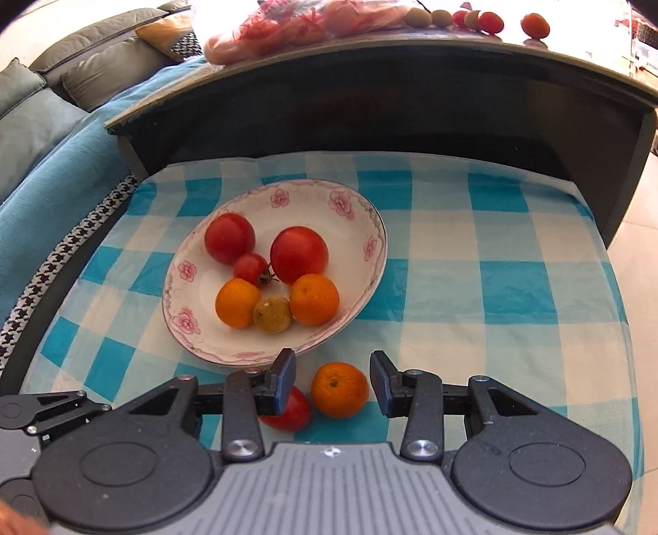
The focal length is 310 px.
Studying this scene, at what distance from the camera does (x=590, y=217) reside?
0.686ft

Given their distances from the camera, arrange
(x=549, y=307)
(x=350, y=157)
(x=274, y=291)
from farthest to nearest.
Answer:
1. (x=350, y=157)
2. (x=274, y=291)
3. (x=549, y=307)

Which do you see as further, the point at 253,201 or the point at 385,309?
the point at 253,201

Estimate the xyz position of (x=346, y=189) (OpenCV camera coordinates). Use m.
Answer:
(0.011, -0.083, 0.251)

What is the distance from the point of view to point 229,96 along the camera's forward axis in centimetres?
25.1

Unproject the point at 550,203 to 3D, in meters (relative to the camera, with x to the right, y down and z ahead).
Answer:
(0.206, -0.079, 0.229)

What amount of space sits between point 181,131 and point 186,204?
9.5cm

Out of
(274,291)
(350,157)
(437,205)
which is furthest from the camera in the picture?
(350,157)

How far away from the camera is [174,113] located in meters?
0.271

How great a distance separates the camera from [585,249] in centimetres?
19.2

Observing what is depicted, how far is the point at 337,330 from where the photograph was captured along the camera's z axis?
6.81 inches

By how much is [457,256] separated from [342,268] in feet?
0.298

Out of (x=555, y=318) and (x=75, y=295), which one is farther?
(x=75, y=295)

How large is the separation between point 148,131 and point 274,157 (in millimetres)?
179

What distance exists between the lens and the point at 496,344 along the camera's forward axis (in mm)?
175

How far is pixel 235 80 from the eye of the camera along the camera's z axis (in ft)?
0.742

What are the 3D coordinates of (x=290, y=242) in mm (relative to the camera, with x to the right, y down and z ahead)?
(-29, -31, 209)

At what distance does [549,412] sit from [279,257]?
188 millimetres

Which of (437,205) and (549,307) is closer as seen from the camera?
(549,307)

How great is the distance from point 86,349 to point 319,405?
26.3 centimetres

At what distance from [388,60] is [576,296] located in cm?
23.5

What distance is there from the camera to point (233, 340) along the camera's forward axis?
0.208 meters

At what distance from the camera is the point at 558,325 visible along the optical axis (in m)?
0.167
